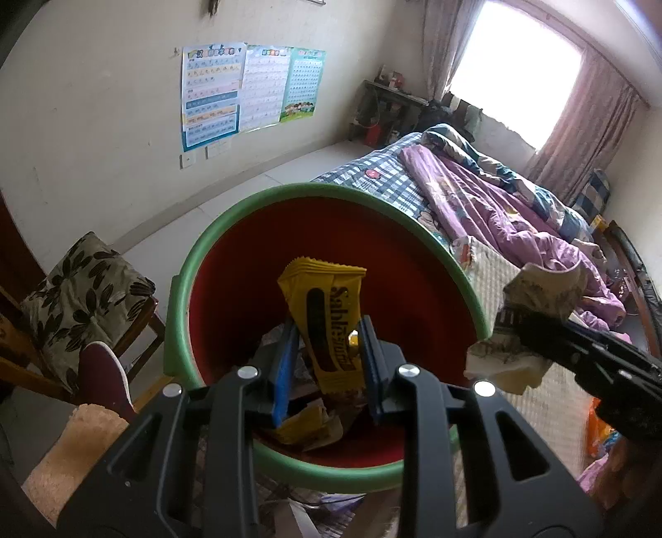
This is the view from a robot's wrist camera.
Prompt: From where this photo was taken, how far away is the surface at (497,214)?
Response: 3.5 feet.

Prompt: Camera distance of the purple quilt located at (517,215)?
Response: 3.9 feet.

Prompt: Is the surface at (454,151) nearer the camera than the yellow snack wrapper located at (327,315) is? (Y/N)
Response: N.

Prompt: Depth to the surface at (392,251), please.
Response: 0.9 feet.

